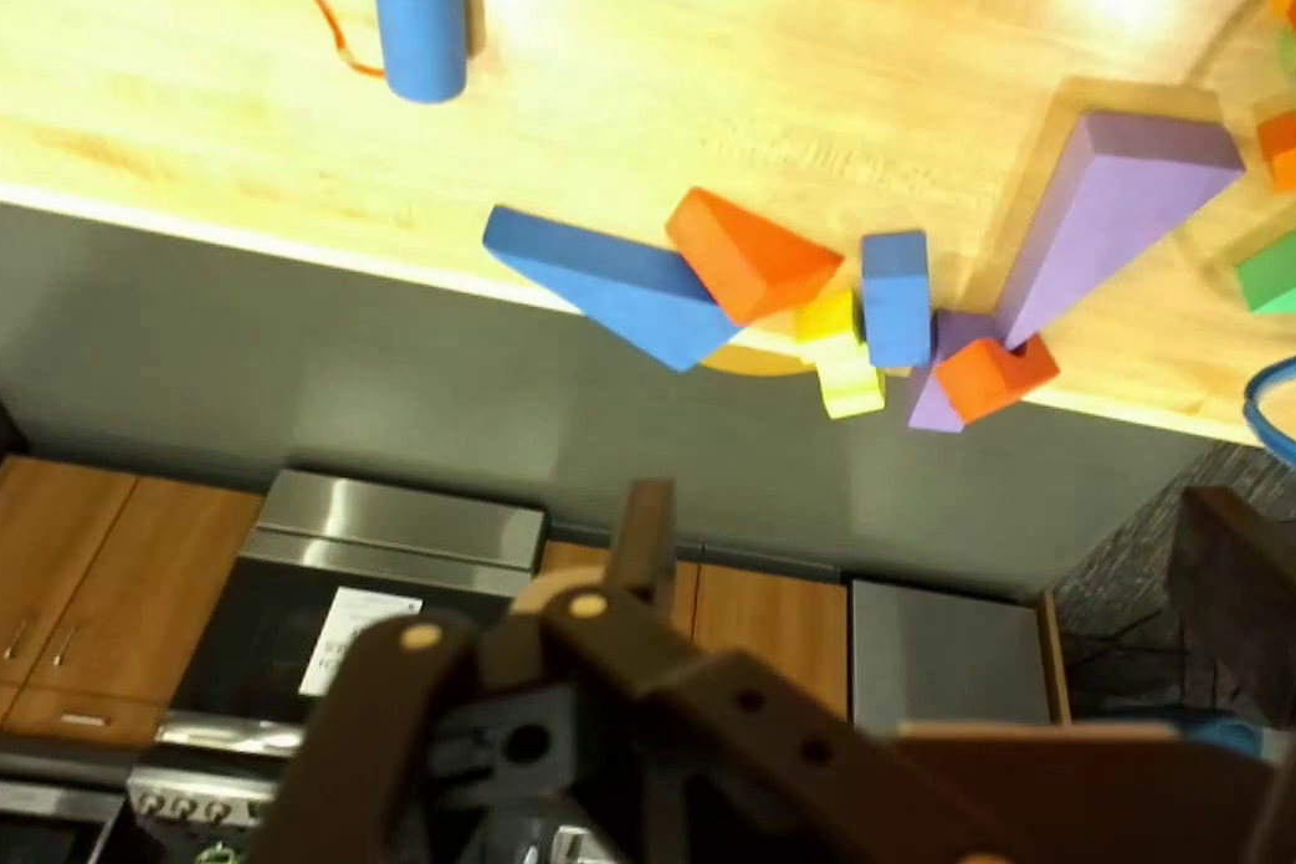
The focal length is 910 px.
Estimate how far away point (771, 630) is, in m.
2.55
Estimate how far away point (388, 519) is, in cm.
248.7
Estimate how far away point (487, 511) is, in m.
2.56
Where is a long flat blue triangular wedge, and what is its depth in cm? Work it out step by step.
Pixel: (619, 285)
Opposite edges: (510, 207), (724, 344)
Size in the image = √((724 − 510)² + (344 − 207)²) = 254 px
True size ≈ 14.6 cm
Depth = focal length × true size / size in the image = 910 × 14.6 / 254 = 52.3 cm
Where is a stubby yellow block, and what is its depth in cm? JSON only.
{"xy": [845, 374], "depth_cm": 56.2}
